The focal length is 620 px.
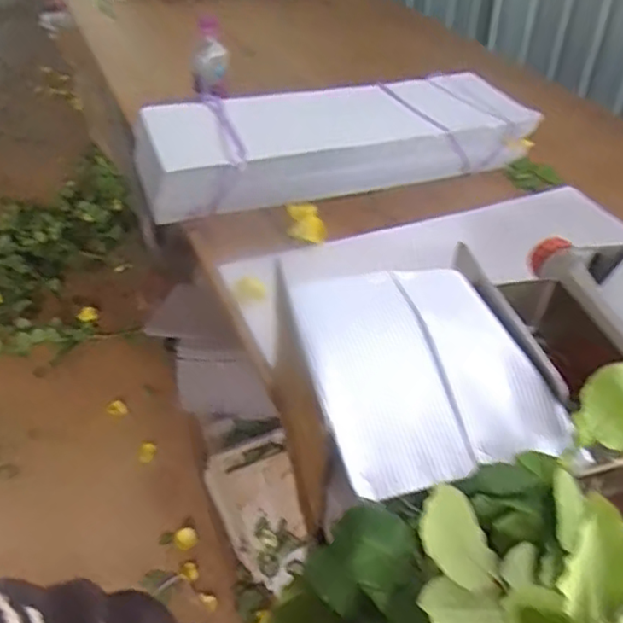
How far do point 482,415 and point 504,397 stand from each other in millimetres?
25

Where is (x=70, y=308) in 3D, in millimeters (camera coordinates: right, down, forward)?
(-858, -11, 2200)

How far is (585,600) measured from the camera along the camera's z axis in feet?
0.969

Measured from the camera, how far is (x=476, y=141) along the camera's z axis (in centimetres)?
94.4

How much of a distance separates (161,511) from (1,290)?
105.2cm

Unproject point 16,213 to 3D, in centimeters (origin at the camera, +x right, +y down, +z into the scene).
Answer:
(-109.7, -36.4, 230.1)

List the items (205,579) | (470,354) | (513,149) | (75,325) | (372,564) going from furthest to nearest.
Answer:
(75,325) → (205,579) → (513,149) → (470,354) → (372,564)

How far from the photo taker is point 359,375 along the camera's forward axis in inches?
17.26

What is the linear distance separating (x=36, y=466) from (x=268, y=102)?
1.305 metres

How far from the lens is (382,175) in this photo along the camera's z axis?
94.2 centimetres

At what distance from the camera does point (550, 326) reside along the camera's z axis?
2.502 ft

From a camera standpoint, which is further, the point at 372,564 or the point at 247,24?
the point at 247,24

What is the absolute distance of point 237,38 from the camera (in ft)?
4.084

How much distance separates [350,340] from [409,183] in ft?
1.874

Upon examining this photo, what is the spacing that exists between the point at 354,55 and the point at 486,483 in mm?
1291

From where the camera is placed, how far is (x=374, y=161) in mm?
915

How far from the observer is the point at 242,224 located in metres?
0.894

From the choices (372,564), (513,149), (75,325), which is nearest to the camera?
(372,564)

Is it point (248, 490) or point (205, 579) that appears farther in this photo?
point (205, 579)

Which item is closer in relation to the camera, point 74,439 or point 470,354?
point 470,354

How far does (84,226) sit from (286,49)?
1.354 metres

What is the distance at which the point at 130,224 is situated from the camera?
223.0 cm

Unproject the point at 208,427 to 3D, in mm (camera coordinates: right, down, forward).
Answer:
(-222, 251, 1334)
